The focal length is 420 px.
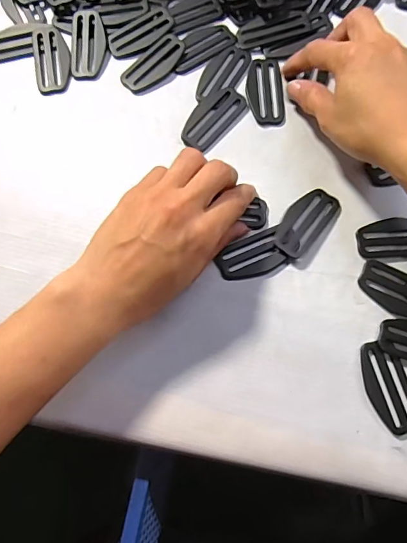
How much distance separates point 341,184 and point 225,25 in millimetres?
170

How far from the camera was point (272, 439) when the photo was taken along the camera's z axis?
27.0 cm

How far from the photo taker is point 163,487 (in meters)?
0.374

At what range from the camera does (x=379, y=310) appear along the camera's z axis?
0.290m

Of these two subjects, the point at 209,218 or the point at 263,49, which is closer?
the point at 209,218

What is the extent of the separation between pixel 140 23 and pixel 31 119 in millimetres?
123

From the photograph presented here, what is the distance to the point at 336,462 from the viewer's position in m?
0.267

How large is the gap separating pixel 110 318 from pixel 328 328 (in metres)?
0.146

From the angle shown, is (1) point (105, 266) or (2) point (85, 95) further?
(2) point (85, 95)

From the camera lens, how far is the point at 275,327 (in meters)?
0.290

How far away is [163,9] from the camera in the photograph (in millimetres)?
360

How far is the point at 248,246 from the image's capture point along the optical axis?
302 millimetres

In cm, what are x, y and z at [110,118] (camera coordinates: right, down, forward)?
(-7.4, -12.2, 34.0)

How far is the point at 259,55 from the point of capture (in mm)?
351

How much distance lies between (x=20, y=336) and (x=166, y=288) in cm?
8.4

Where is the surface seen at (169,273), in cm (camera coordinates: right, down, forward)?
(-2.0, 0.1, 24.8)

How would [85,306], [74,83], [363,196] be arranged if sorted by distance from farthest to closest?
[74,83], [363,196], [85,306]

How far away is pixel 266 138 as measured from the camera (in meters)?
0.331

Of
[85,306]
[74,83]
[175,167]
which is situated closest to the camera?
[85,306]

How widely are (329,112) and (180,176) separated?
0.367ft

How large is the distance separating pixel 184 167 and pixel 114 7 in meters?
0.193

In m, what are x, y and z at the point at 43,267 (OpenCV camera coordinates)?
(-0.115, -0.003, 0.304)

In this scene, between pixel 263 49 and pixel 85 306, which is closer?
pixel 85 306
